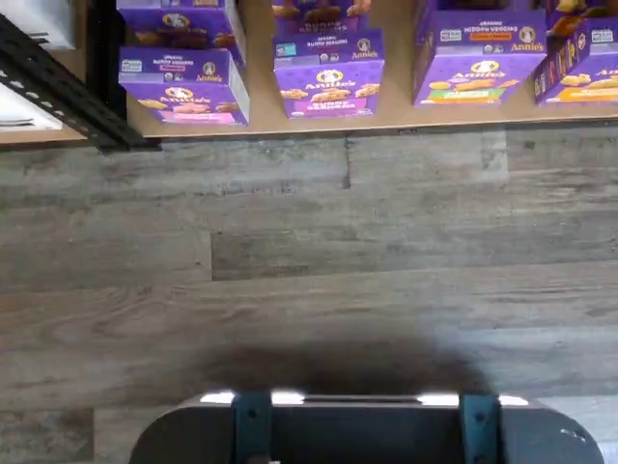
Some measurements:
I want the one farther from the camera, point (230, 82) or point (189, 130).
[1] point (230, 82)
[2] point (189, 130)

2

I want to know how far point (512, 345) is from the camera.
[1] 36.9 inches
[2] 77.6 inches

1

distance camera point (127, 101)
[1] 36.8 inches
[2] 22.9 inches

1

How far away from the viewer does point (428, 296) sit?
[1] 37.5 inches
[2] 77.7 inches

1

Point (491, 261) — depth?
[1] 24.6 inches
[2] 37.6 inches
[3] 16.1 inches

2

Checking: how far is point (144, 215) from my camera right now?
[1] 8.7 inches
[2] 82.4 inches
[3] 39.0 inches
[4] 18.4 inches

3

